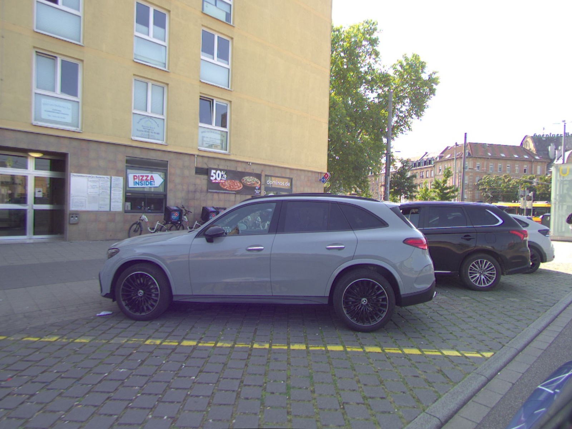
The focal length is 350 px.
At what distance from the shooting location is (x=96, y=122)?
11.5m

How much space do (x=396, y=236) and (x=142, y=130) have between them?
11.1m

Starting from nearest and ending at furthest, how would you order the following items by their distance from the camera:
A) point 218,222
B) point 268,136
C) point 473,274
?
point 218,222 → point 473,274 → point 268,136

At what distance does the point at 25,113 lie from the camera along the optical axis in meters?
10.0

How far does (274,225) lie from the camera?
4.60m

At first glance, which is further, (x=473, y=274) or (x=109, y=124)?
(x=109, y=124)

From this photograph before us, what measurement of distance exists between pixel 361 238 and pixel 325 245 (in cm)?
43

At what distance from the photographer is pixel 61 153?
11459mm

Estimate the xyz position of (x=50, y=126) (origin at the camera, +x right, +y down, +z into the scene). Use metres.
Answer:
(-7.25, -2.62, 10.45)

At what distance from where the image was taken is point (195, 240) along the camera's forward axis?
4.57m

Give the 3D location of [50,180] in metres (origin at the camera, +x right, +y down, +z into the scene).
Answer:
(-9.96, -1.41, 14.44)

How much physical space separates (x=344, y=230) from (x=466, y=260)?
3791 mm

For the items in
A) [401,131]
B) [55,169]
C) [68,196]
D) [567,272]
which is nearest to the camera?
[567,272]

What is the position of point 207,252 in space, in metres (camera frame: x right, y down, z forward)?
(-1.02, 0.47, 4.52)

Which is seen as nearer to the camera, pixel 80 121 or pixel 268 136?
pixel 80 121

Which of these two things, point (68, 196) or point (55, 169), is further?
point (55, 169)

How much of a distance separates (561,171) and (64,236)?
24705mm

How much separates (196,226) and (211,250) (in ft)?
2.14

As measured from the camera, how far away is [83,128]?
36.8 ft

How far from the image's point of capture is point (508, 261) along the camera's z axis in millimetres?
6960

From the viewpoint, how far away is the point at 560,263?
10670 mm

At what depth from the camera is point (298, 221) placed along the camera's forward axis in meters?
4.60

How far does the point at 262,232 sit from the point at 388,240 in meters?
1.56
